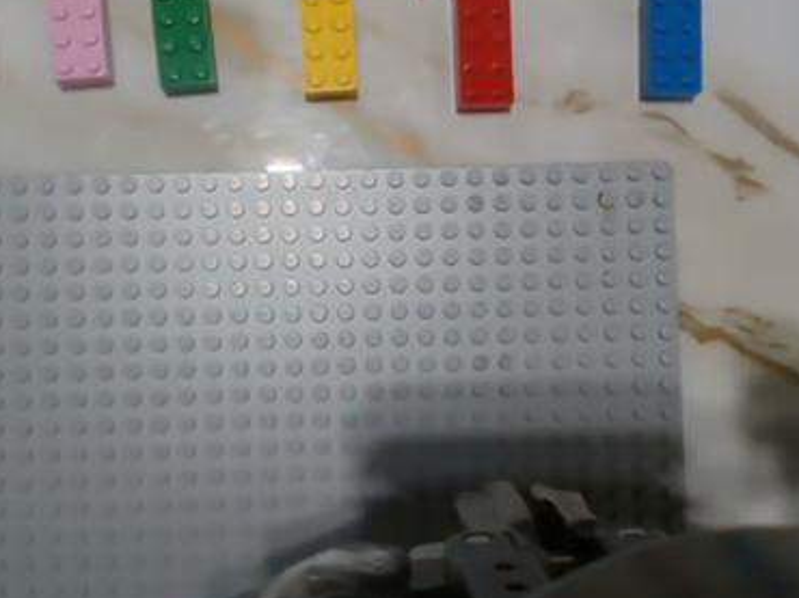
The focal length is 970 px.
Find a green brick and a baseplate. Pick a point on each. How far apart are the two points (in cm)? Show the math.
Green brick: pixel (186, 55), depth ~ 28.7 cm
Baseplate: pixel (37, 396), depth ~ 28.8 cm
Offset in the image plane ~ 10.9 cm
Depth offset = 28.8 - 28.7 = 0.1 cm
Total distance = sqrt(offset in the image plane**2 + depth offset**2) = sqrt(10.9**2 + 0.1**2) = 10.9 cm
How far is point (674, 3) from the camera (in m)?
0.289
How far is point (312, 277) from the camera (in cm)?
29.2
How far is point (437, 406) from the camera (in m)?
0.290
